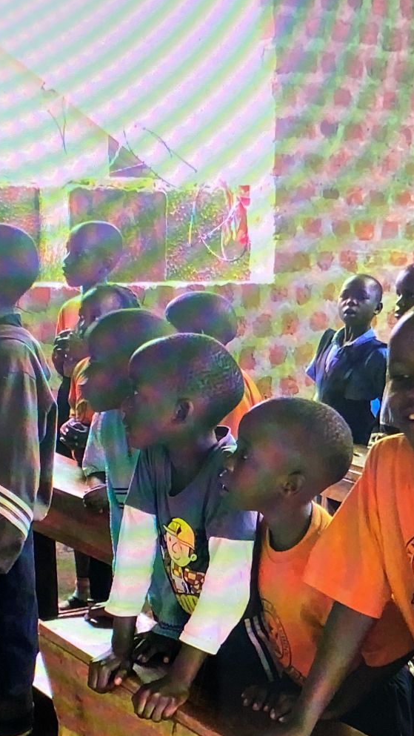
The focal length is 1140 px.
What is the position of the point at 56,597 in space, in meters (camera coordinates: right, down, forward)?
(-0.61, 0.93, 4.55)

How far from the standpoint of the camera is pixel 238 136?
23.3ft

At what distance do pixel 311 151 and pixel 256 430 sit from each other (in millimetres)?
5067

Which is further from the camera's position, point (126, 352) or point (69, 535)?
point (69, 535)

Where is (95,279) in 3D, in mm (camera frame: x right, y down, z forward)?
(-457, -361, 4718)

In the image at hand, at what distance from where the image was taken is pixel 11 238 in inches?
122

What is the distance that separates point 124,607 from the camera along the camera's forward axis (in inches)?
93.4

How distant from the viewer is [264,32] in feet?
22.4

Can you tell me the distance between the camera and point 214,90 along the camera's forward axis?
710 cm

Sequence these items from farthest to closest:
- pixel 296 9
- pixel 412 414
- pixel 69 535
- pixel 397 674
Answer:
pixel 296 9 > pixel 69 535 > pixel 397 674 > pixel 412 414

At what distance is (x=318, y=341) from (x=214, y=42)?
6.17ft

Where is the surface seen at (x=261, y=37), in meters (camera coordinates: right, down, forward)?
(0.32, -1.92, 6.86)

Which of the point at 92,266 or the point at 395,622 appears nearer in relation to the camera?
the point at 395,622

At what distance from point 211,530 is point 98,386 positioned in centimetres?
79

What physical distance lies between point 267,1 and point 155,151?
13.7 feet

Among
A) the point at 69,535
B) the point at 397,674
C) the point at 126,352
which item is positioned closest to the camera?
the point at 397,674

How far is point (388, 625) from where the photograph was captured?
221cm

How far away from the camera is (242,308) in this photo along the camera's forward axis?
22.1 ft

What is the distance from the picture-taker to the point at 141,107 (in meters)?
7.79

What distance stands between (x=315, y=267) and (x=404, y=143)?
41.9 inches

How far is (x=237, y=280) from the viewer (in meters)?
7.14

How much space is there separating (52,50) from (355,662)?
6.94 metres

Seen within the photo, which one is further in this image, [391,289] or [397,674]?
[391,289]
